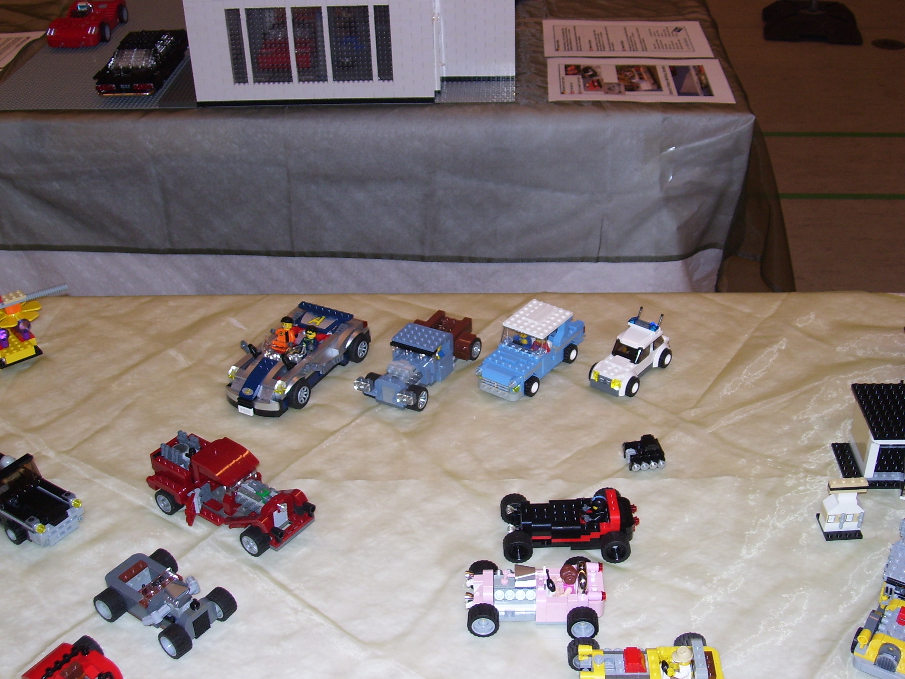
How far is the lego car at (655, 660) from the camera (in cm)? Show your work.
Edges: (567, 655), (719, 655)
Real size ≈ 11.1 cm
Size in pixels = 719 − 567 = 152 px
Focal length ≈ 1170 px
Distance from the camera = focal length × real size ÷ size in pixels = 1170 × 11.1 ÷ 152 = 85.4 cm
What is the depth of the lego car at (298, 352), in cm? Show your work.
Edges: (234, 406), (366, 320)
Real size ≈ 16.0 cm
Size in pixels = √((366 − 234)² + (406 − 320)²) = 158 px
Distance from the camera = focal length × real size ÷ size in pixels = 1170 × 16.0 ÷ 158 = 118.5 cm
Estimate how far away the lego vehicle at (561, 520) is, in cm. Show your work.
Edges: (509, 532), (638, 524)
Real size ≈ 10.9 cm
Size in pixels = √((638 − 509)² + (532 − 524)²) = 129 px
Distance from the camera = focal length × real size ÷ size in pixels = 1170 × 10.9 ÷ 129 = 98.9 cm
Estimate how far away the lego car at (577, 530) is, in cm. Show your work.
Edges: (502, 519), (639, 519)
Real size ≈ 11.5 cm
Size in pixels = 639 − 502 = 137 px
Distance from the camera = focal length × real size ÷ size in pixels = 1170 × 11.5 ÷ 137 = 98.2 cm
